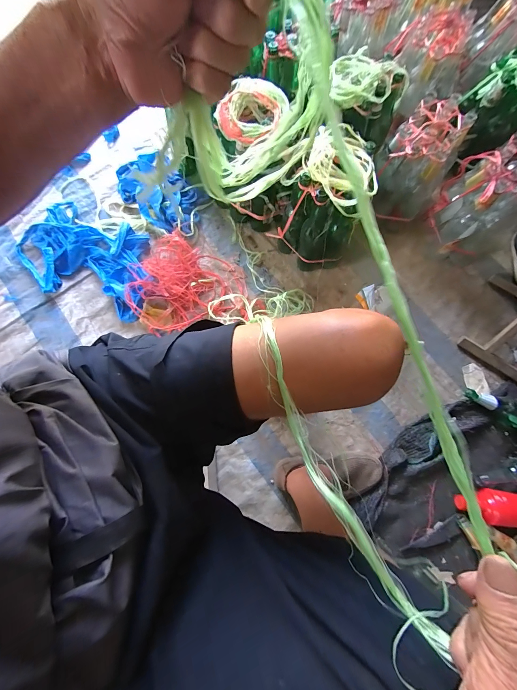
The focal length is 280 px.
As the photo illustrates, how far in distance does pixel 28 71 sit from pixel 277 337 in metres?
0.28

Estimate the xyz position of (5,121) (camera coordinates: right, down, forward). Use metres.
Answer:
(-0.201, -0.177, 0.219)

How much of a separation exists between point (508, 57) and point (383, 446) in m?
1.19

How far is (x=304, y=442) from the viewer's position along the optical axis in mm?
274

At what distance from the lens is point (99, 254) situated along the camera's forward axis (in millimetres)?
870

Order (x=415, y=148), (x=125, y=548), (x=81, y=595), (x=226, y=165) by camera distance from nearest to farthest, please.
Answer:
(x=81, y=595), (x=125, y=548), (x=226, y=165), (x=415, y=148)

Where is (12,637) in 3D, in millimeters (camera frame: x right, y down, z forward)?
(-174, 207, 196)

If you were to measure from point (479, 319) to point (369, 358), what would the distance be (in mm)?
896

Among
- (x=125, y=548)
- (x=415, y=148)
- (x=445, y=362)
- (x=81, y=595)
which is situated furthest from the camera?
(x=445, y=362)

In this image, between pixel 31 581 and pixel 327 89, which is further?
pixel 327 89

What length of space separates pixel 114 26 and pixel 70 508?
37.7cm

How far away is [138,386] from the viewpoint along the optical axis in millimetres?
323

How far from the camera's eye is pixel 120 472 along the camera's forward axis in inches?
11.26

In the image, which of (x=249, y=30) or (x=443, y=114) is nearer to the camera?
(x=249, y=30)

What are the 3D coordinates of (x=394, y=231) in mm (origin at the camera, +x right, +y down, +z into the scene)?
(486, -406, 992)

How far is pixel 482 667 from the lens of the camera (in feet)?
0.47

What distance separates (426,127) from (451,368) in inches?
26.68

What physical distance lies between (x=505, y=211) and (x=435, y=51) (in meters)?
0.51

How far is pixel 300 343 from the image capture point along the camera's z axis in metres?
0.28

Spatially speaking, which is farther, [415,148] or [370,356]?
[415,148]

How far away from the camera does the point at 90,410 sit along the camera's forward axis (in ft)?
1.01

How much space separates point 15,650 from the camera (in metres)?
0.20

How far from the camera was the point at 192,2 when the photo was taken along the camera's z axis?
0.18 m
